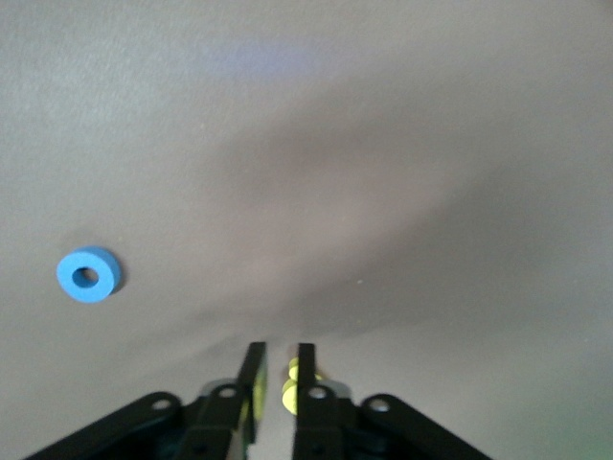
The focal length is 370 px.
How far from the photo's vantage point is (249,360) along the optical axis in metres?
0.141

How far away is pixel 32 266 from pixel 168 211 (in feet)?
0.230

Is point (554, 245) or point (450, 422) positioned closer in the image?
point (554, 245)

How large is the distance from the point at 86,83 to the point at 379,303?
0.164 m

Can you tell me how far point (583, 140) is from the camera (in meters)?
0.170

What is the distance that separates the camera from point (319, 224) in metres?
0.174

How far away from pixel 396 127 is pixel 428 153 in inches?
0.76

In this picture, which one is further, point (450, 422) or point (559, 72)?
point (450, 422)

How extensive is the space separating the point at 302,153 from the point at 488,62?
0.290ft

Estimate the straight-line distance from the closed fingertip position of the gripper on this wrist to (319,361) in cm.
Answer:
4.0

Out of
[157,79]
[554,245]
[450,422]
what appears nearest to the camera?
[157,79]

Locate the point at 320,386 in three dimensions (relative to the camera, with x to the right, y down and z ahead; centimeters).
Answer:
(0.4, 5.1, 12.0)

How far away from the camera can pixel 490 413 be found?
0.219 meters

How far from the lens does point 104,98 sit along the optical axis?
15.0cm

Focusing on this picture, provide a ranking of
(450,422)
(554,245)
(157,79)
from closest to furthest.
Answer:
1. (157,79)
2. (554,245)
3. (450,422)

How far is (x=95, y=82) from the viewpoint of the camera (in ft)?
0.487

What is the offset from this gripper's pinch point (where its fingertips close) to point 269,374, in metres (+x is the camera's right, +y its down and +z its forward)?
(-0.010, 0.017, 0.035)

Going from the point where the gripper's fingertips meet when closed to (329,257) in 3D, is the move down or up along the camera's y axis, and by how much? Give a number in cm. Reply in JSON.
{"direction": "up", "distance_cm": 4.7}

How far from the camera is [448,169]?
17.0 centimetres

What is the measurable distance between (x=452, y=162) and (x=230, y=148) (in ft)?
0.328

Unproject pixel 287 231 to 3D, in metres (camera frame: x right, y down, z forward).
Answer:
(-0.010, 0.000, 0.174)

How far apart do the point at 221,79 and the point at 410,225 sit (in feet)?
0.349

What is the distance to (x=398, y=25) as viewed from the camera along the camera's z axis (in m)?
0.150

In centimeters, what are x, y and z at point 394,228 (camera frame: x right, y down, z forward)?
(4.1, -0.1, 17.7)

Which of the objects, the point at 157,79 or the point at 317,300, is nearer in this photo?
the point at 157,79

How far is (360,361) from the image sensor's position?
20.0 cm

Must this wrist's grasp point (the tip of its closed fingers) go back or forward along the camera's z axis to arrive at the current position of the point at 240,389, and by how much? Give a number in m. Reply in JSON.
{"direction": "back", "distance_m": 0.043}
